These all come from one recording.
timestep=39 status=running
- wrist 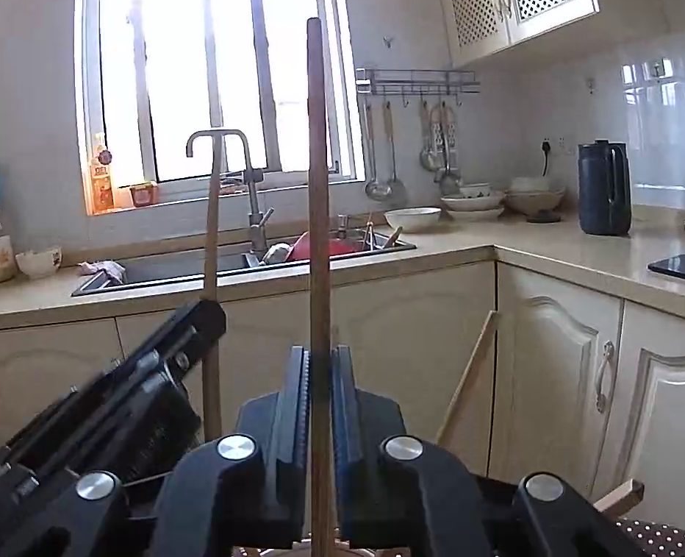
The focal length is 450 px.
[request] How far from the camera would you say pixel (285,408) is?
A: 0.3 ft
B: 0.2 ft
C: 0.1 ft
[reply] A
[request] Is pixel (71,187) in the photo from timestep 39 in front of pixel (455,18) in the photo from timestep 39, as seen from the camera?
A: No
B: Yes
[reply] B
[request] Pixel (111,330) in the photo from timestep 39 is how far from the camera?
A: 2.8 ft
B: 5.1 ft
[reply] A
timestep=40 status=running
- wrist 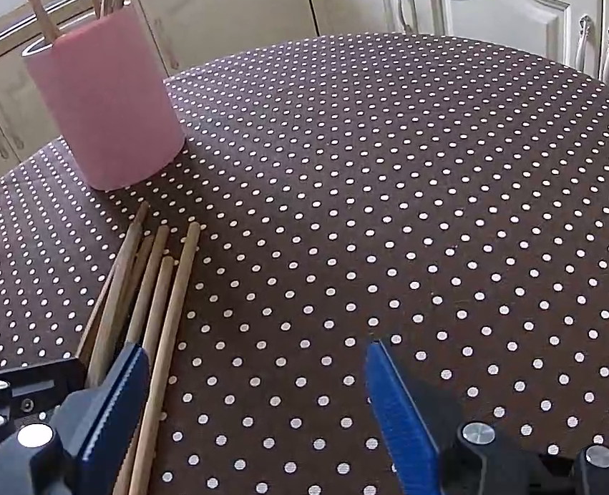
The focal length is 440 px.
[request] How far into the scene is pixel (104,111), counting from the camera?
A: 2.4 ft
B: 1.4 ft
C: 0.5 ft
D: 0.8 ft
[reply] D
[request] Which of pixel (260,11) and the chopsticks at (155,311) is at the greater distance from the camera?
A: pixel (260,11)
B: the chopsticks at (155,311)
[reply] A
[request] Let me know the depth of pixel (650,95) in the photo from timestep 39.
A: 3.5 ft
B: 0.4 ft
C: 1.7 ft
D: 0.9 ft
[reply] A
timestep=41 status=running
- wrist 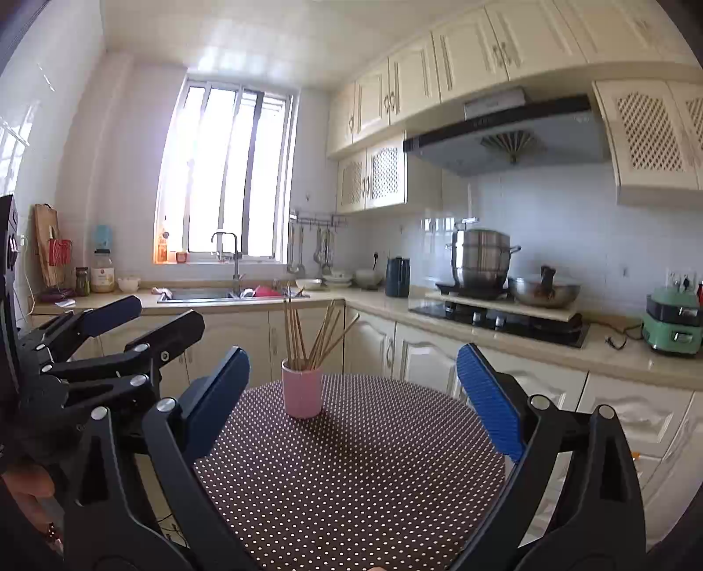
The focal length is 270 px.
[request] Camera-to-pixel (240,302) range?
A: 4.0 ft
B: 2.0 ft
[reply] A
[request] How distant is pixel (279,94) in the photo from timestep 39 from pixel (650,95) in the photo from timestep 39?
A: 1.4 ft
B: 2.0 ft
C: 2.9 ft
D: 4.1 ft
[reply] D
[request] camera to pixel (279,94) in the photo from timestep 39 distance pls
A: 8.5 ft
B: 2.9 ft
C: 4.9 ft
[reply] C
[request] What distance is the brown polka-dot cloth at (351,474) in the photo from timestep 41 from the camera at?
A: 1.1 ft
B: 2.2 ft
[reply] A
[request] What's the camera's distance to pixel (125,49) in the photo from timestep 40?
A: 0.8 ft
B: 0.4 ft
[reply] A
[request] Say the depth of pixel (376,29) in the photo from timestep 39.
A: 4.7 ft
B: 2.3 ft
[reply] A
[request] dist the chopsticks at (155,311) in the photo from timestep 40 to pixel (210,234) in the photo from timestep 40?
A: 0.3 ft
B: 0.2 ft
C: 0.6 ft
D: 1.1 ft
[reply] B
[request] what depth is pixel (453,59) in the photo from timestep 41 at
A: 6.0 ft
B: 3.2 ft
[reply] B
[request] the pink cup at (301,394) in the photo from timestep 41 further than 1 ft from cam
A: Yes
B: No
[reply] A
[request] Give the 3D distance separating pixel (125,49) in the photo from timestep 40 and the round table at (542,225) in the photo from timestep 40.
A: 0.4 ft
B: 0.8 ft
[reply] B
